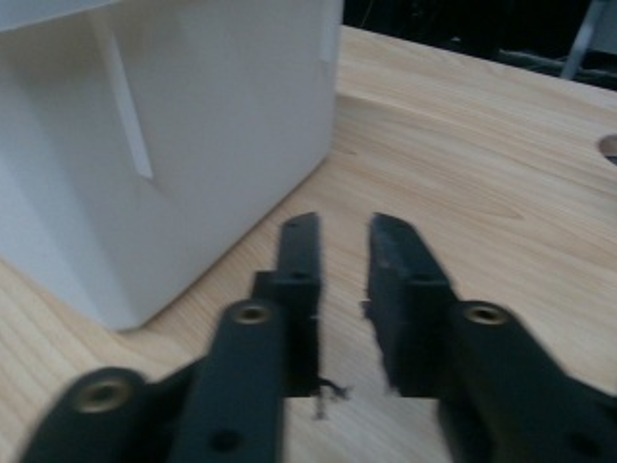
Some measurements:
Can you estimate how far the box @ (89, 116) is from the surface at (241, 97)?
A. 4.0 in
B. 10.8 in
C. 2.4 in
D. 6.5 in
C
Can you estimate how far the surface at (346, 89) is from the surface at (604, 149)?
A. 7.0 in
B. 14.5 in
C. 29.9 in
A
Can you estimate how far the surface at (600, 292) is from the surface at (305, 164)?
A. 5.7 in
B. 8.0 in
A
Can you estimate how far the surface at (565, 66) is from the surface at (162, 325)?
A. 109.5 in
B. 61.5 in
B
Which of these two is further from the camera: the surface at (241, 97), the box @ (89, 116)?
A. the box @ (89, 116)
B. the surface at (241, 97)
B
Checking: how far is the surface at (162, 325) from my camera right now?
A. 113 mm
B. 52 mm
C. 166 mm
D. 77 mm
C
